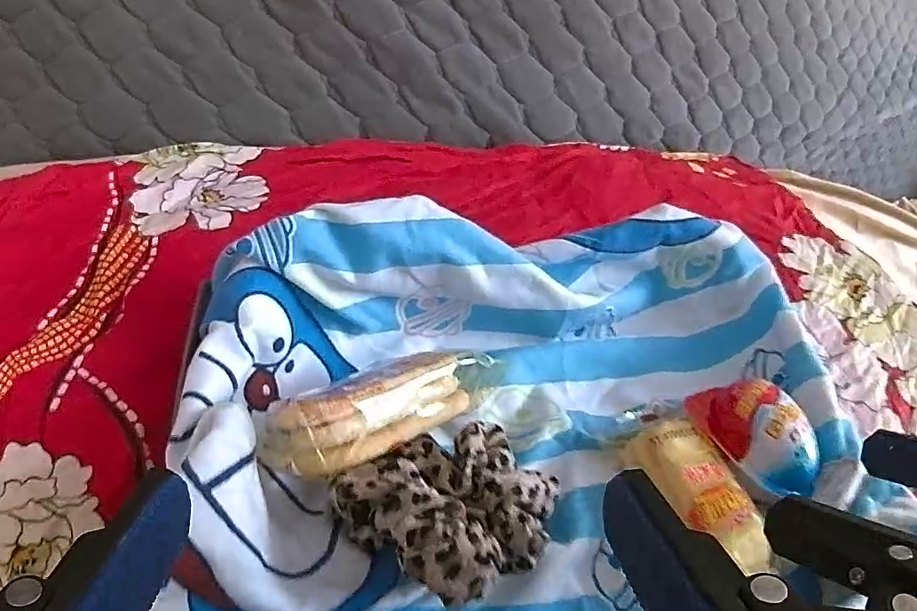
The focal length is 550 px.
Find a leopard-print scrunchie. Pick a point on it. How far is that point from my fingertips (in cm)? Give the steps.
Where the fingertips would meet: at (401, 464), depth ≈ 13.1 cm
Leopard-print scrunchie: at (446, 514), depth ≈ 15.1 cm
Ahead = object depth - fingertip depth = 15.1 - 13.1 = 2.0 cm
Right of the fingertips ≈ 1.3 cm
Down from the fingertips ≈ 2.1 cm
Straight-line distance = √(ahead² + right² + down²) = √(2.0² + 1.3² + 2.1²) = 3.2 cm
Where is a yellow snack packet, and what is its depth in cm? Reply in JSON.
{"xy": [714, 495], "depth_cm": 17.9}
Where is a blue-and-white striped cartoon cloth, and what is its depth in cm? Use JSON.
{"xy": [499, 280], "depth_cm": 24.7}
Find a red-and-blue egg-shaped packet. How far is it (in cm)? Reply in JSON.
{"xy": [767, 432], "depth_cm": 18.8}
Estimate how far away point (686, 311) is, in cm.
28.1
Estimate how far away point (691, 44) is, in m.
0.52
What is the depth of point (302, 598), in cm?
15.2
